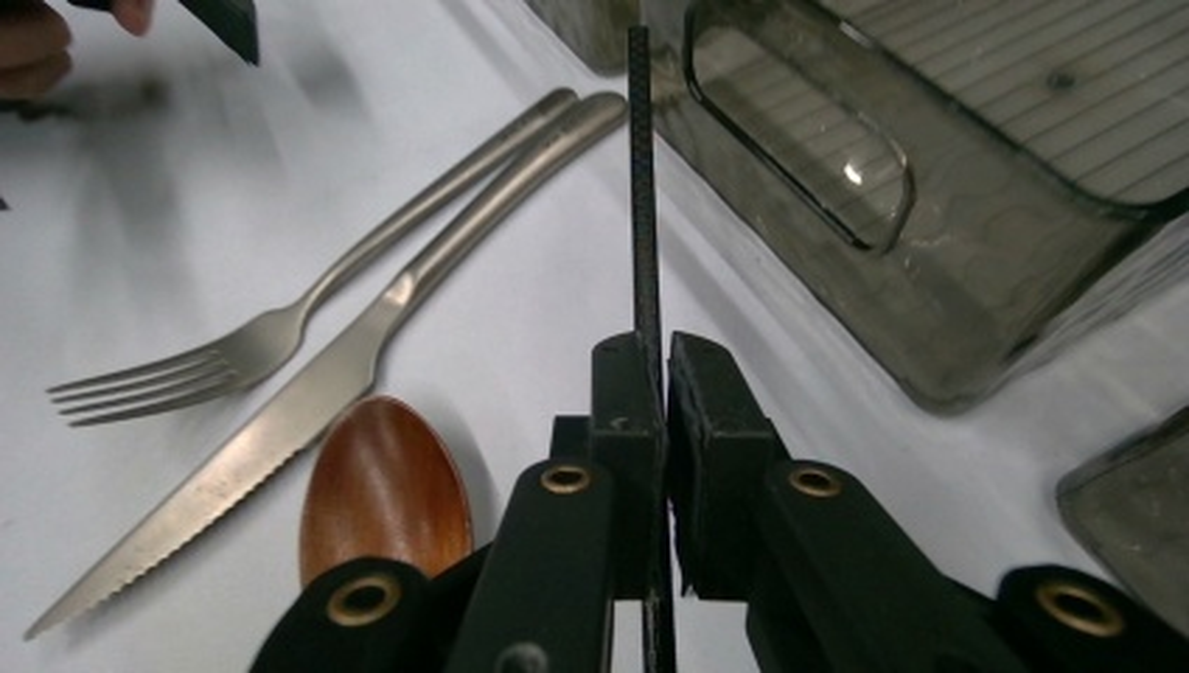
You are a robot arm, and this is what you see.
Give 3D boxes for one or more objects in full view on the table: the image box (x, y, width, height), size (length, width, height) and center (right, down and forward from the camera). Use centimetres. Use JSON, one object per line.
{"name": "silver fork", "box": [48, 90, 530, 336], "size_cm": [19.2, 3.6, 1.5], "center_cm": [-8.0, -2.8, 20.0]}

